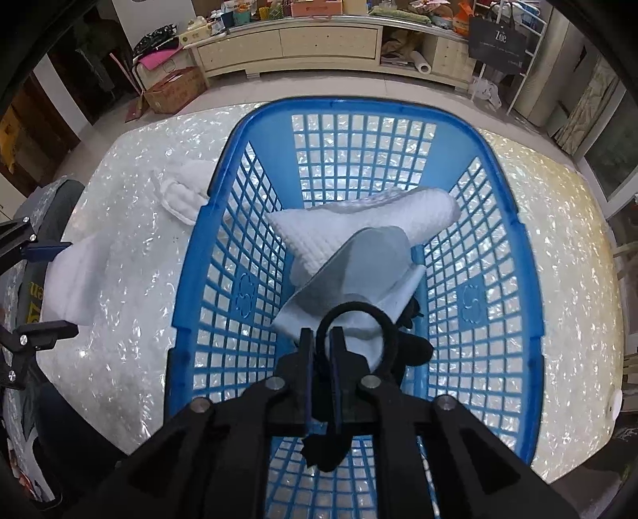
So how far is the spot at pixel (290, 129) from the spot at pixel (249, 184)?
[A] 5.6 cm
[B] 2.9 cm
[A] 5.6 cm
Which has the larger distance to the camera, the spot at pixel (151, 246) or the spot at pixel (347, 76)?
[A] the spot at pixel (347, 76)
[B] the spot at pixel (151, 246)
[A] the spot at pixel (347, 76)
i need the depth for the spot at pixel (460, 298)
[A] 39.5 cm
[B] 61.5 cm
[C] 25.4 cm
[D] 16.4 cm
[D] 16.4 cm
